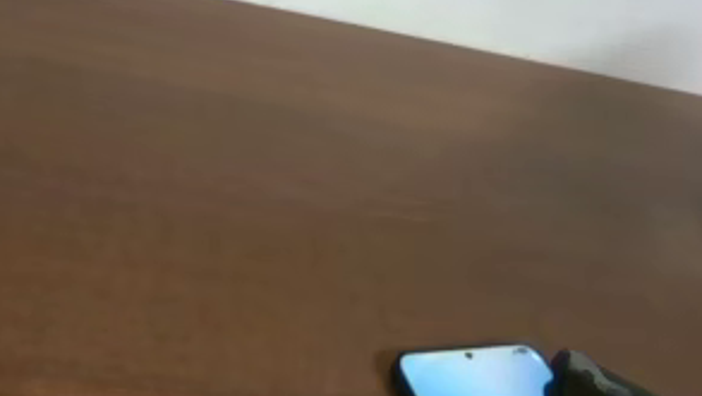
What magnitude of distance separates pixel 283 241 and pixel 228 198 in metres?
0.039

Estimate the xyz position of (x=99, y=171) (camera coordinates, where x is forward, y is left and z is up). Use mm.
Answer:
(388, 130, 13)

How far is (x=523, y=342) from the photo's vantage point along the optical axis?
1.306ft

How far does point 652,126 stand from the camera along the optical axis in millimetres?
654

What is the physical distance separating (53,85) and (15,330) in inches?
7.43

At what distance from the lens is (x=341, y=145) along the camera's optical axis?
19.20 inches

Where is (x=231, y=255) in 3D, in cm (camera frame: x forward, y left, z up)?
(37.4, 5.8, -2.8)

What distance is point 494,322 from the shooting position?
40.2 centimetres

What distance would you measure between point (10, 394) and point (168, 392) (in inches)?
2.37

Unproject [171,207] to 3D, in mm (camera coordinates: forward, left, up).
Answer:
(386, 91, -5)

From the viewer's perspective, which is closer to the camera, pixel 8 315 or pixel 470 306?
pixel 8 315

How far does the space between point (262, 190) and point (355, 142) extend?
3.60 inches

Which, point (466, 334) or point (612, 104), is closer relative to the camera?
point (466, 334)

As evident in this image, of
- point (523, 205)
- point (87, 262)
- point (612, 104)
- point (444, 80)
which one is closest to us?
point (87, 262)

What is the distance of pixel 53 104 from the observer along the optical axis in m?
0.420

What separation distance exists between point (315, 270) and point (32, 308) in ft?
0.455

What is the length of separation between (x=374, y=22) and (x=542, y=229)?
24.4 cm

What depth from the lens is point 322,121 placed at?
1.645ft

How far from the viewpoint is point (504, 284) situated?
16.90 inches

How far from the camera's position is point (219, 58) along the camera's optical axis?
0.526 metres

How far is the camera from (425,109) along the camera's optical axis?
56.1cm

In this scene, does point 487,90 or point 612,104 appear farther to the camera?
point 612,104

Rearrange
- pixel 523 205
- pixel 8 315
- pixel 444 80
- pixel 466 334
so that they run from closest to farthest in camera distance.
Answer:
pixel 8 315 → pixel 466 334 → pixel 523 205 → pixel 444 80
